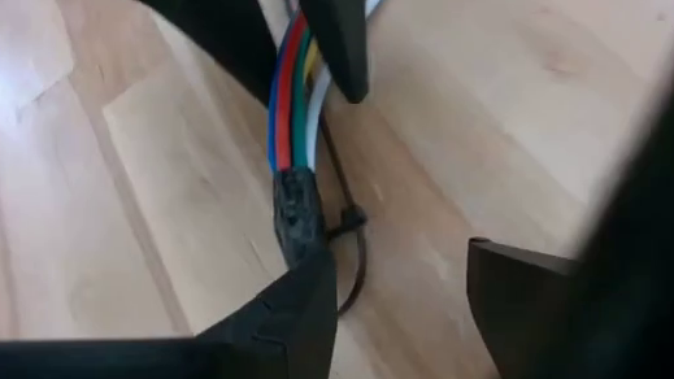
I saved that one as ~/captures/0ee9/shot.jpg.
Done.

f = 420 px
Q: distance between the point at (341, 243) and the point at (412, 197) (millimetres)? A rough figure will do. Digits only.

29

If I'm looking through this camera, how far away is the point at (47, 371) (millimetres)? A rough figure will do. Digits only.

37

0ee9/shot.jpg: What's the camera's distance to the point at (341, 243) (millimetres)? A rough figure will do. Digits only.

145

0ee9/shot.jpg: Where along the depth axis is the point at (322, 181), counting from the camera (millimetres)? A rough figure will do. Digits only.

155

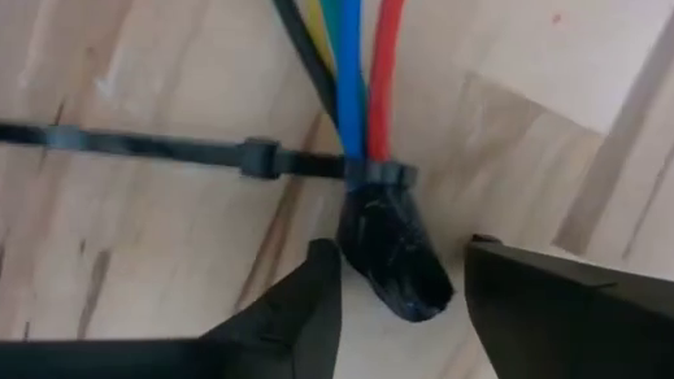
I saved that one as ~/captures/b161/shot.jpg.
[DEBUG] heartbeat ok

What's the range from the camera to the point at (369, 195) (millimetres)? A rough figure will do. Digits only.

99

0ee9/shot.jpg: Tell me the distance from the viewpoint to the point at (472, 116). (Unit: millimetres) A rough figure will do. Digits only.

144

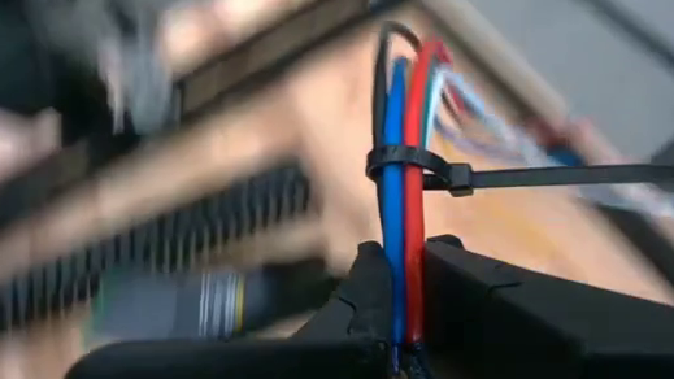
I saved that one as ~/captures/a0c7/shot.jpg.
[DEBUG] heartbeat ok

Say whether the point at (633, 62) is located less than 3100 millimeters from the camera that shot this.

yes

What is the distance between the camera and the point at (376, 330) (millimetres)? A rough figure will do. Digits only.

62

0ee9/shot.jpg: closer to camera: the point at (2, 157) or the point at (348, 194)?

point at (348, 194)

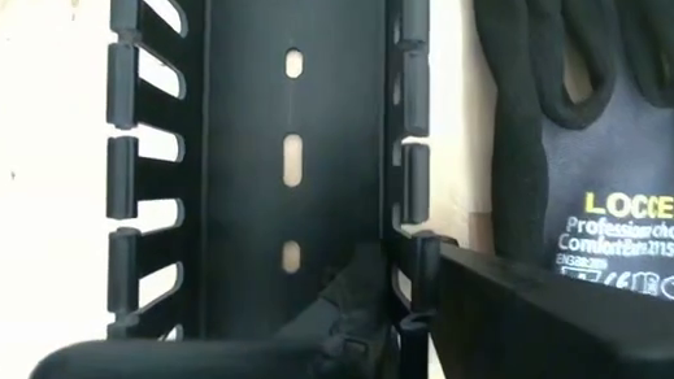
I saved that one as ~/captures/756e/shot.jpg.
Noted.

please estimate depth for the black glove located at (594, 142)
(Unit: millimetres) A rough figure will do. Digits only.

97

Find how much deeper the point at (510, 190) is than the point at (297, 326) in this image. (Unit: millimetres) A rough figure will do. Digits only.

35

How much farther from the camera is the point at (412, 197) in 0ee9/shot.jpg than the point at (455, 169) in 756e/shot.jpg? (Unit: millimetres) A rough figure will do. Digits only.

44

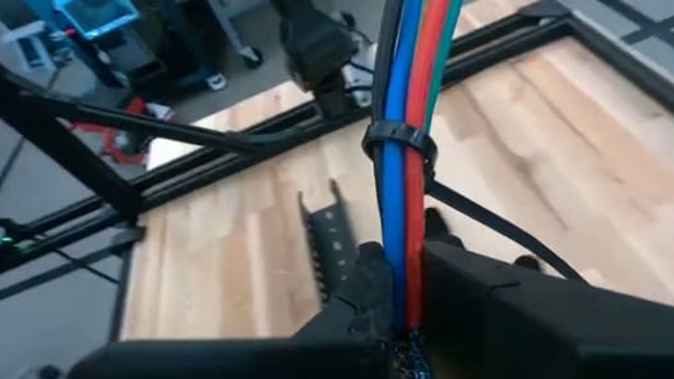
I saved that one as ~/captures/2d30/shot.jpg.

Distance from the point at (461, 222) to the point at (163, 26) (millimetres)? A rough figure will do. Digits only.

2439

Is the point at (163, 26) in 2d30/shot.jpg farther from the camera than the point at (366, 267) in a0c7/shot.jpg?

yes

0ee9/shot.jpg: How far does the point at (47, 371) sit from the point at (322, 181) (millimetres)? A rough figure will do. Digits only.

121

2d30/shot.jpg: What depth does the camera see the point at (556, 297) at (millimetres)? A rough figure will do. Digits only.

56

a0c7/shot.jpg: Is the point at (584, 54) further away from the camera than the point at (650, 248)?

yes

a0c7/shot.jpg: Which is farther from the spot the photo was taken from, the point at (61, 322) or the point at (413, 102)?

point at (61, 322)

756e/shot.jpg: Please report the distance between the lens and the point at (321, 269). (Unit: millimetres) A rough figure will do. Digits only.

114

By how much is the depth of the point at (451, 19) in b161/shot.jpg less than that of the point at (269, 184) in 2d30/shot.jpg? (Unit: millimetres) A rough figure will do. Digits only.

530

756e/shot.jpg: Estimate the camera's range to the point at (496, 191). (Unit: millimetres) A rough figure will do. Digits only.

99

